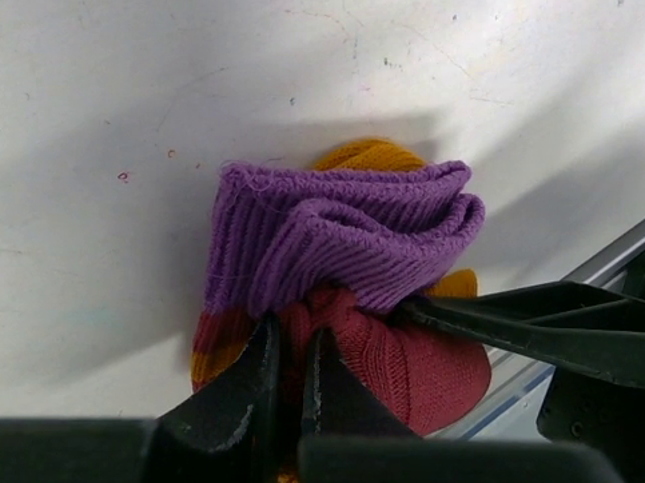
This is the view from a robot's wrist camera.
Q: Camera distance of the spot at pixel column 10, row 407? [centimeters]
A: Roughly 13 centimeters from the viewpoint.
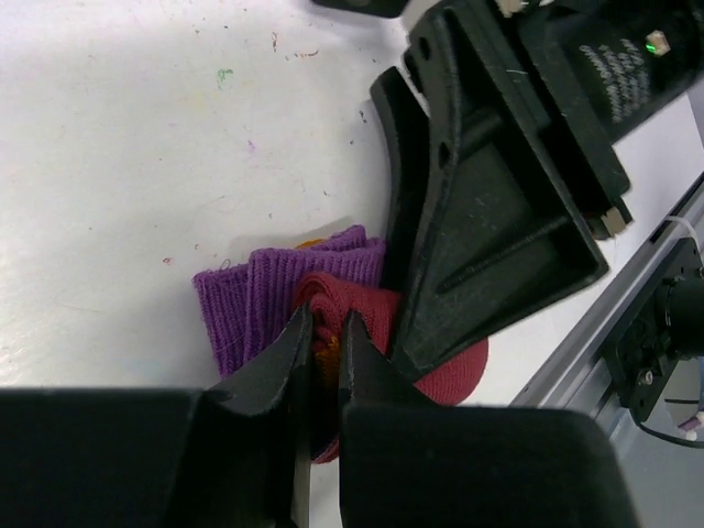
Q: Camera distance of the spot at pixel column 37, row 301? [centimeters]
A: Roughly 13 centimeters from the viewpoint.
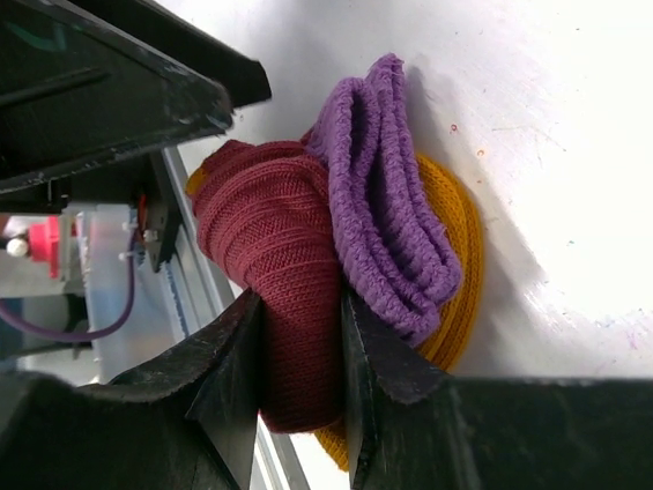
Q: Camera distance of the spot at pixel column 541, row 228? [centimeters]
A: Roughly 10 centimeters from the viewpoint.
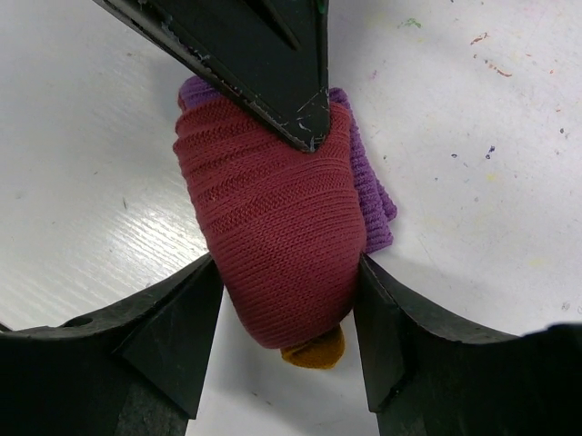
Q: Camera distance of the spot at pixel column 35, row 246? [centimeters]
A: Roughly 16 centimeters from the viewpoint.
